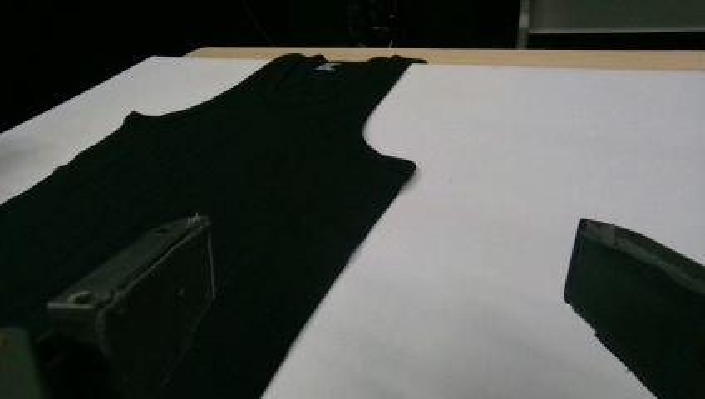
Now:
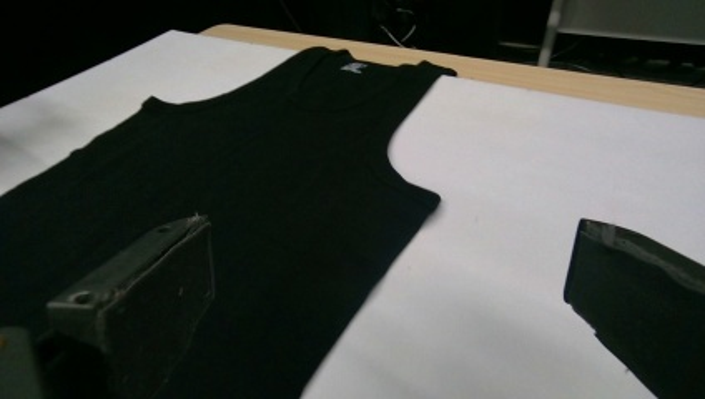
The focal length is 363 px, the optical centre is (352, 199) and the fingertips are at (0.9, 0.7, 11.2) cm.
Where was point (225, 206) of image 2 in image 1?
[207, 199]
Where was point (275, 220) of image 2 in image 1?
[255, 204]
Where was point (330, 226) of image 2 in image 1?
[309, 202]
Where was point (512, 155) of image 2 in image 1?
[484, 121]
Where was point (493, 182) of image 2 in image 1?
[466, 145]
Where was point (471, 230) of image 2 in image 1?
[447, 189]
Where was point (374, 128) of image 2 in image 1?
[350, 114]
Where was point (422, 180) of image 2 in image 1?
[397, 151]
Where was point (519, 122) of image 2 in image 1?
[489, 93]
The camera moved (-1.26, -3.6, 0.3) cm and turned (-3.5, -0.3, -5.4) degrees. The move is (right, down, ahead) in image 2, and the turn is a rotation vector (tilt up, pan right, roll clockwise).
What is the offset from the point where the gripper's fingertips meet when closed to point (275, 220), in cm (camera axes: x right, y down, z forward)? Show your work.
Same point in image 1: (255, 204)
Lens distortion: small
Without the rotation = (255, 204) rotated by (3.5, 0.3, 5.4) degrees = (258, 173)
Shift in y = 173 - 220 = -47 px
Pixels from centre = 173 - 199 = -26 px
Depth = (focal length * move down - pixels from centre * move ahead) / shift = (363 * (-3.6) - (-26) * 0.3) / (-47) = (-1306.8 - (-7.8)) / (-47) = -1299 / (-47) = 27.6 cm
Right of the camera = (x - centre x) * depth / focal length = (275 - 352) * 27.6 / 363 = -5.9 cm
Down from the camera = (y - centre y) * depth / focal length = (220 - 199) * 27.6 / 363 = 1.6 cm
From the fingertips = (right, down, depth) - fingertips = (-5.9, 1.6, 27.6) - (0.9, 0.7, 11.2) = (-6.8, 0.9, 16.4) cm
Is that point where the fingertips would close? no
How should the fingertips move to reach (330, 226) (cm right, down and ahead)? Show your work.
Same point in image 1: (309, 202)
Lens distortion: small
Without the rotation = (309, 202) rotated by (3.5, 0.3, 5.4) degrees = (312, 176)
Shift in y = 176 - 226 = -50 px
Pixels from centre = 176 - 199 = -23 px
Depth = (focal length * move down - pixels from centre * move ahead) / shift = (363 * (-3.6) - (-23) * 0.3) / (-50) = (-1306.8 - (-6.9)) / (-50) = -1299.9 / (-50) = 26.0 cm
Right of the camera = (x - centre x) * depth / focal length = (330 - 352) * 26.0 / 363 = -1.6 cm
Down from the camera = (y - centre y) * depth / focal length = (226 - 199) * 26.0 / 363 = 1.9 cm
From the fingertips = (right, down, depth) - fingertips = (-1.6, 1.9, 26.0) - (0.9, 0.7, 11.2) = (-2.5, 1.2, 14.8) cm
Is that point where the fingertips would close? no
